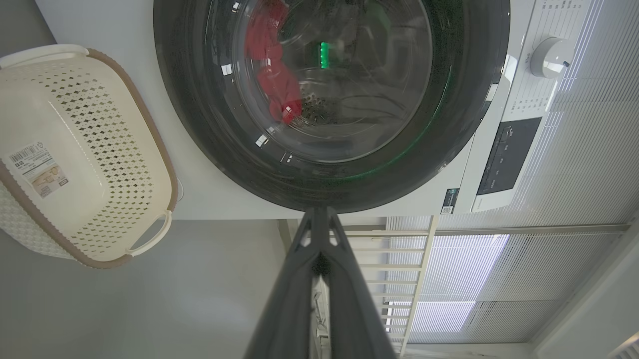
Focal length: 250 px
Operator: which is nearer, pixel (58, 276) or the door at (464, 99)
(Use "missing" if it's out of view.)
Robot: The door at (464, 99).
